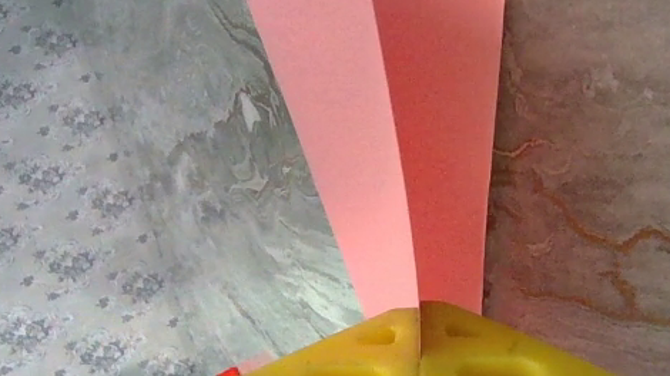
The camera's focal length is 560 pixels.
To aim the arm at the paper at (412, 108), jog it 0.1 centimeters left and 2.4 centimeters up.
